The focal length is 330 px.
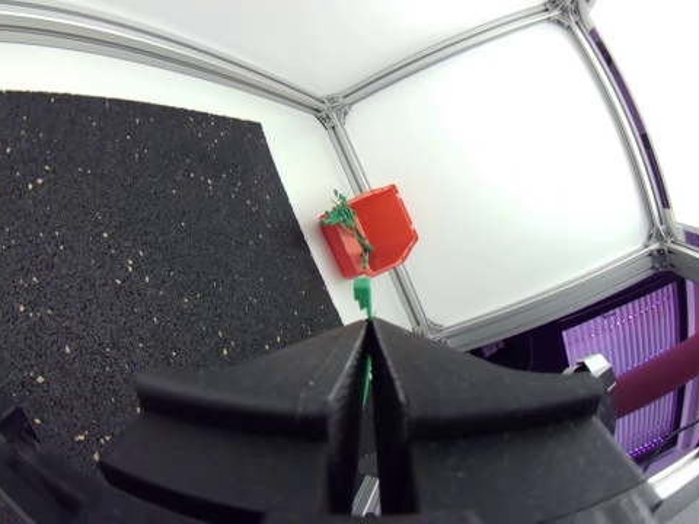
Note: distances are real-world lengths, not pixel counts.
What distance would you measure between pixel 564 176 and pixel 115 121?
0.913 metres

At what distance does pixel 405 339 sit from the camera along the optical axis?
0.078m

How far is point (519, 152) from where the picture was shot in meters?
0.725

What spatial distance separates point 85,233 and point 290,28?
0.478m

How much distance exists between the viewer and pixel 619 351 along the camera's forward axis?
2094 mm

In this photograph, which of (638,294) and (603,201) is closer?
(603,201)

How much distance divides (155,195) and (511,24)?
882mm

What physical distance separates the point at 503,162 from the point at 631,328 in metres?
2.512

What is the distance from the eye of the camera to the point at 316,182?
2.267ft

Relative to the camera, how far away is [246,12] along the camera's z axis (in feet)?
1.251

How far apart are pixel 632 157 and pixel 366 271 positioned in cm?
76.3

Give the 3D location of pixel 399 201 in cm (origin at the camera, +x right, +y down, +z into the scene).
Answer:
(11.5, -13.9, 74.6)

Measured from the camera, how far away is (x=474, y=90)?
72.4cm

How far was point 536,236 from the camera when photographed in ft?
2.498

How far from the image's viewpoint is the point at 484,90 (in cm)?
71.4

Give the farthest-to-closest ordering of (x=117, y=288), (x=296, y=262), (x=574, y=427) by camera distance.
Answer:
1. (x=296, y=262)
2. (x=117, y=288)
3. (x=574, y=427)

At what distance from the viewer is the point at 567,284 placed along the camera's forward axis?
740 millimetres

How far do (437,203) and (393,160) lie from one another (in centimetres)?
16.2

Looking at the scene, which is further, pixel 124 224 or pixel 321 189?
pixel 321 189

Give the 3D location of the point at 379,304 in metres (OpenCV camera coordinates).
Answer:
(0.068, 0.099, 0.755)

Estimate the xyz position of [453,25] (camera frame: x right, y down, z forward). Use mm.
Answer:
(247, -571, 621)

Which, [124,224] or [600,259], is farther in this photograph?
[600,259]

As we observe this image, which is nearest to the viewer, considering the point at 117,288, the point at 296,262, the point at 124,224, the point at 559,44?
the point at 117,288
